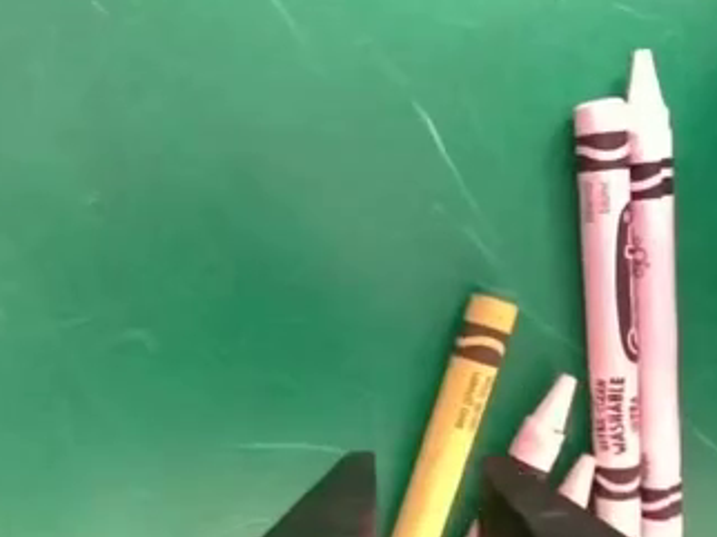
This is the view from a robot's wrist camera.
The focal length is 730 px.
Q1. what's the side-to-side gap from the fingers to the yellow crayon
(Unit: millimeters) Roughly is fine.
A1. right: 9 millimetres

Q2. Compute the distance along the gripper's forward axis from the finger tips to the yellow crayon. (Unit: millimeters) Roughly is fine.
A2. 26 millimetres

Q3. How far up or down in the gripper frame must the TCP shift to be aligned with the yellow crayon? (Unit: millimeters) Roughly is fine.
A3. up: 14 millimetres

